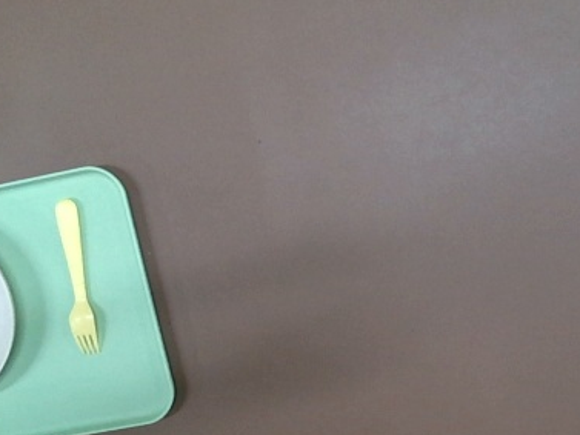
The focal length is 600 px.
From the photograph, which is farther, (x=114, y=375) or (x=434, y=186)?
(x=114, y=375)

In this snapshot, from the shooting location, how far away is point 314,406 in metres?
0.60

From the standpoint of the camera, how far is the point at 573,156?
0.55m

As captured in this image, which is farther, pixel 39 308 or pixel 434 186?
pixel 39 308

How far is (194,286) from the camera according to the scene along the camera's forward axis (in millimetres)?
608

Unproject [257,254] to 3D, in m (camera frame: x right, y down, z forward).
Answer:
(-0.031, 0.037, 0.597)

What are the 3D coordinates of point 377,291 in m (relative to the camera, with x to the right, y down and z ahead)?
(0.088, 0.074, 0.584)

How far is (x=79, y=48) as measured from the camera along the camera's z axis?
1.986 feet

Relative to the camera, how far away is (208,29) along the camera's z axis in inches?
23.13

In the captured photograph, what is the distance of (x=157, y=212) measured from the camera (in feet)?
1.99

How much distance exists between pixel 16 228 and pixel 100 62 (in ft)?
0.61

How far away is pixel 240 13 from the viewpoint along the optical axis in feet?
1.91

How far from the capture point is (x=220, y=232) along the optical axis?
600 mm

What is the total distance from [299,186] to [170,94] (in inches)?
5.95

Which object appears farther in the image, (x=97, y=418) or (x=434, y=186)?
(x=97, y=418)

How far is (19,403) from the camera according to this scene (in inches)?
25.04

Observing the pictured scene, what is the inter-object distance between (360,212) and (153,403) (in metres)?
0.29

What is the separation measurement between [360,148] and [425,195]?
0.08 m

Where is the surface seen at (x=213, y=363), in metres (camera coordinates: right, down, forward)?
(-0.078, 0.151, 0.612)

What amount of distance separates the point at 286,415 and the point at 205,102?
1.064 ft

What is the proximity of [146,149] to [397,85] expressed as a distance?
25.0cm
